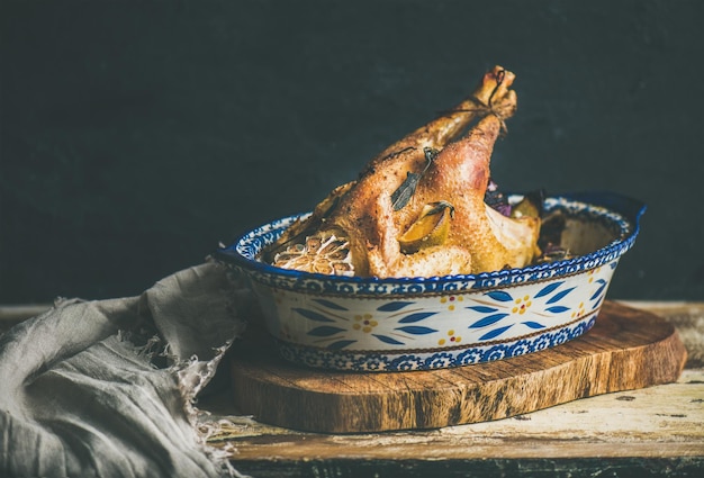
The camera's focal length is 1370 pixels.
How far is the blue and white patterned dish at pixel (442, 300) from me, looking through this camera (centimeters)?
101.4cm

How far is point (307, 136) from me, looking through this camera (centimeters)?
142.4cm

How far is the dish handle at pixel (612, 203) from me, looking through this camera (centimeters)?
125.0cm

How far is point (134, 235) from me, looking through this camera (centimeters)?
144.7cm

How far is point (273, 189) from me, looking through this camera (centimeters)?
143.5cm

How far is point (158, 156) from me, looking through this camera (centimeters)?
142.3cm

